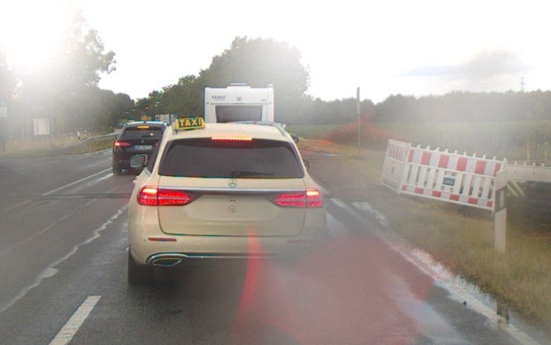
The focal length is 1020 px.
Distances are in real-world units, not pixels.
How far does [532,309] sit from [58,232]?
7.81 metres

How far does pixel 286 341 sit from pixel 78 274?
261 centimetres

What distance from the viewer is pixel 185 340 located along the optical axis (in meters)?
8.53

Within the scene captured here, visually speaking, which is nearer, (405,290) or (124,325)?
(124,325)

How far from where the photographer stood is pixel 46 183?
2610 cm

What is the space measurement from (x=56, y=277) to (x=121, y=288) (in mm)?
1545

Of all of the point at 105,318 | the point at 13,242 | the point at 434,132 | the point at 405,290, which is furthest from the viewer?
the point at 434,132

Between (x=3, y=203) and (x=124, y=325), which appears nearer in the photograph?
(x=124, y=325)

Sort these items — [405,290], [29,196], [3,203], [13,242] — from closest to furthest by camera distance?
[405,290], [13,242], [3,203], [29,196]

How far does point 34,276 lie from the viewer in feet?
32.9

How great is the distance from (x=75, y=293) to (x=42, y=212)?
8903mm

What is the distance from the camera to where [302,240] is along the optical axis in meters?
8.66

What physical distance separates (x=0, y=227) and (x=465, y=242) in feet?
23.1

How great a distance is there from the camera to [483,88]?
11.6 m

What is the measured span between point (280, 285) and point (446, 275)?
7.76 ft

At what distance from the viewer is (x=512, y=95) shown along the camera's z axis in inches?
455

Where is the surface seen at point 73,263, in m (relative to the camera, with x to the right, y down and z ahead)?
(-2.20, 0.94, 11.09)

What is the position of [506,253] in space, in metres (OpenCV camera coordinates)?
(2.45, 0.82, 11.03)

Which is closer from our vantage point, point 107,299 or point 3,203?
point 107,299

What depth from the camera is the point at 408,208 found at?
676 inches

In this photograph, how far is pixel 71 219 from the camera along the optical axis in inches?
631

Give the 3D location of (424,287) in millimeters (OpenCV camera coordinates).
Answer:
(1383, 1017, 9636)

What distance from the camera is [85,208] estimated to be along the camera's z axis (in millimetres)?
17936
